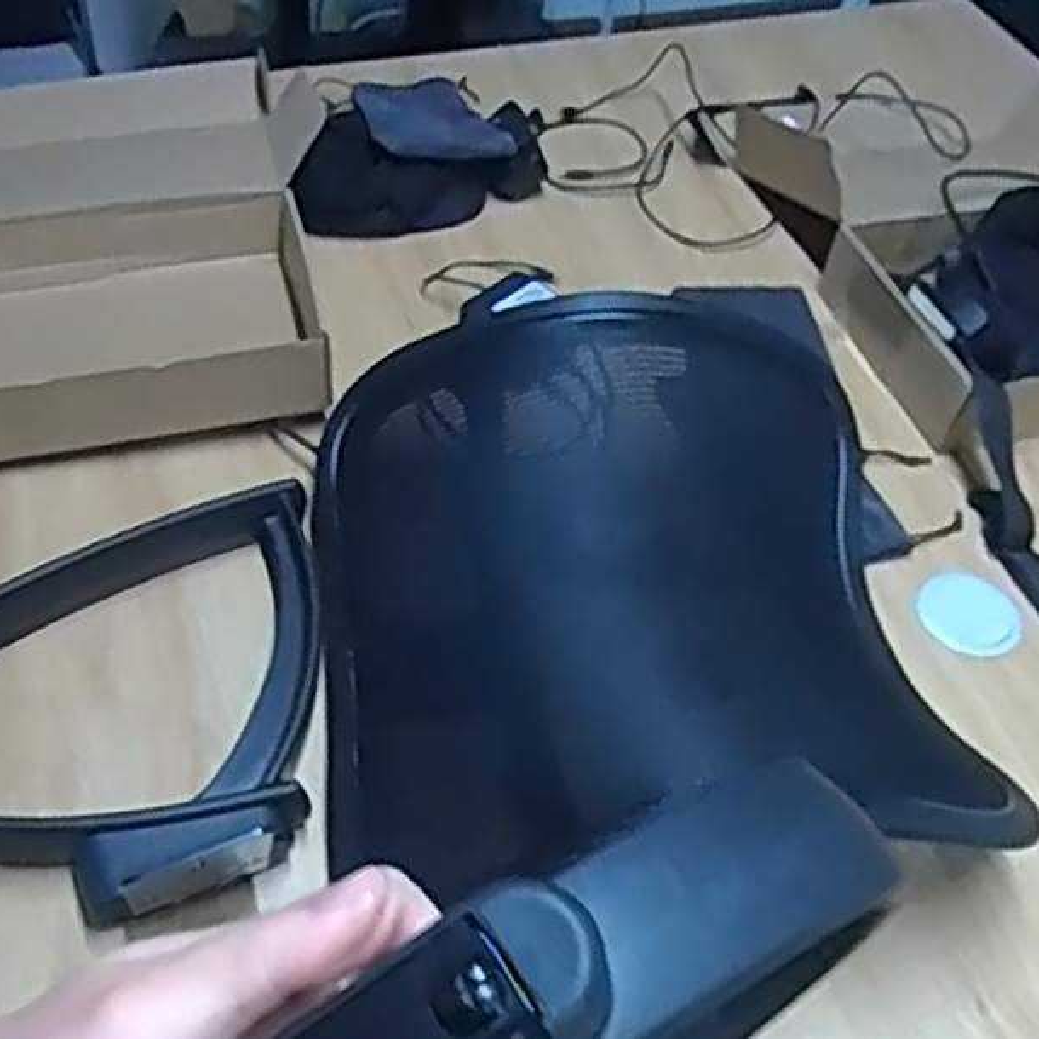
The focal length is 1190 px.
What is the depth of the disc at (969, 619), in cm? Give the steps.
Edge pixels: (916, 615), (1020, 615)
Real span ≈ 7.1 cm
Apparent span = 1020 − 916 = 104 px
Depth = focal length × real span ÷ apparent span = 1190 × 7.1 ÷ 104 = 81.2 cm
